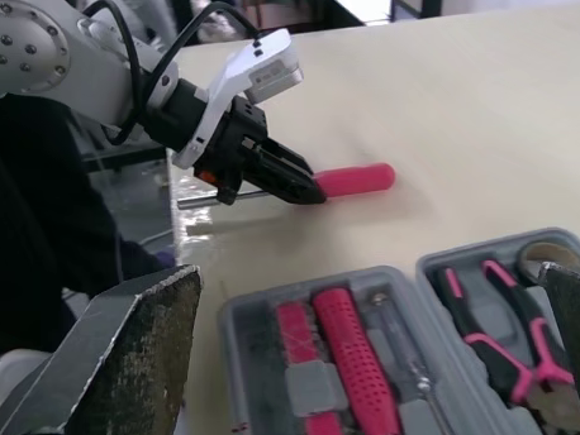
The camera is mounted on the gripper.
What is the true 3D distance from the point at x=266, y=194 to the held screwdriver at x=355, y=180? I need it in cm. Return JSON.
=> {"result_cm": 7.3}
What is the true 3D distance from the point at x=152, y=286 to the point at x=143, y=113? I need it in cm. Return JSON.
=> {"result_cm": 28.2}
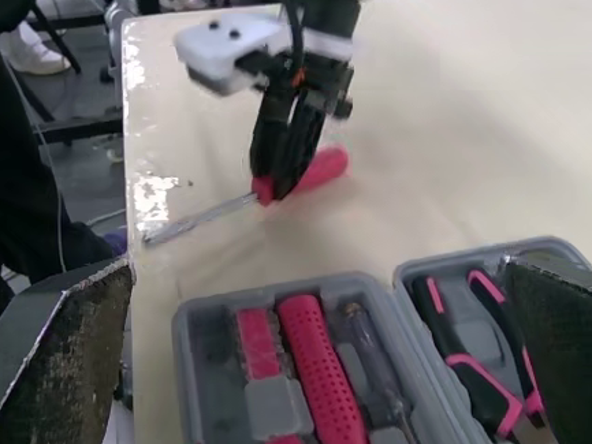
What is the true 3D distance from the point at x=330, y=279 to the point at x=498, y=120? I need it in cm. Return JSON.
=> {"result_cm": 26.7}
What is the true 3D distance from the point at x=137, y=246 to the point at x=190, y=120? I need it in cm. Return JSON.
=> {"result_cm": 16.3}
